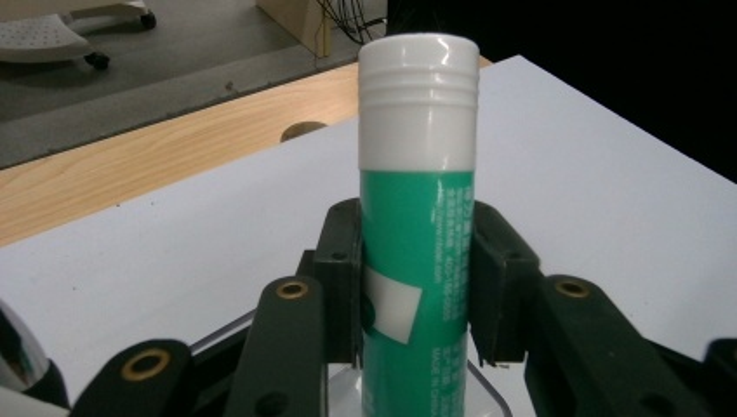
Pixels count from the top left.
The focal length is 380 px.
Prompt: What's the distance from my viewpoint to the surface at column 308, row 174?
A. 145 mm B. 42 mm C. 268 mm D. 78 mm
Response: C

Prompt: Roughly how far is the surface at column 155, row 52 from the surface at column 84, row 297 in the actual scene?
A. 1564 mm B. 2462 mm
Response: A

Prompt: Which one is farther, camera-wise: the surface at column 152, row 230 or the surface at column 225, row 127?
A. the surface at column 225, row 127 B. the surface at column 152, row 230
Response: A

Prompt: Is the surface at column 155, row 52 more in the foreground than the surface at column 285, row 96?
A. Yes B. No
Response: B

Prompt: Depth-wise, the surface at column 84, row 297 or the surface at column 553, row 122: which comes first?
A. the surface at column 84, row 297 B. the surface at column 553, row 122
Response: A

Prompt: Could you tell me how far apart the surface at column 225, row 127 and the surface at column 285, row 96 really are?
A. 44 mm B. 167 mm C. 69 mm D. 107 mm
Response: C

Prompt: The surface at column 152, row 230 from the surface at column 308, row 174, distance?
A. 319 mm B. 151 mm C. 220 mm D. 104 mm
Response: D

